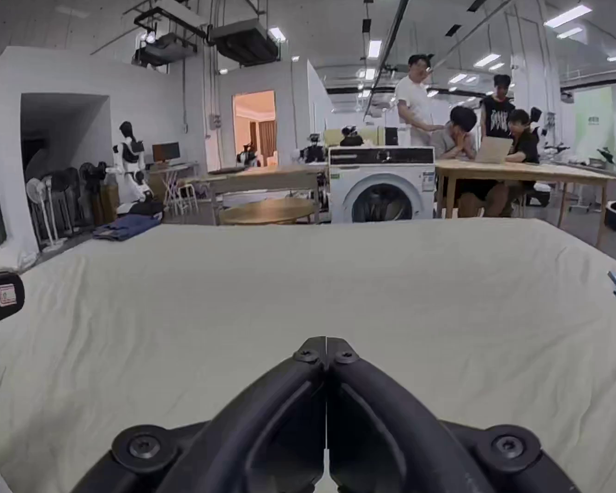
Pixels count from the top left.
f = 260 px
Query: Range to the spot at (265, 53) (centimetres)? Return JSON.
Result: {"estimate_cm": 481.6}
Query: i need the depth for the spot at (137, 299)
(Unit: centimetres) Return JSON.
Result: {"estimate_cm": 50.7}
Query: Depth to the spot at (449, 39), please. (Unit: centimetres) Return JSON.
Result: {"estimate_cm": 562.9}
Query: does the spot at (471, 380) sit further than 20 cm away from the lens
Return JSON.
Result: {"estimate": true}
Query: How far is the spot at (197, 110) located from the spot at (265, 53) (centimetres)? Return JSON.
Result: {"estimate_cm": 206.0}
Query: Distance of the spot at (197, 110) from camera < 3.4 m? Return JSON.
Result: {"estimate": false}
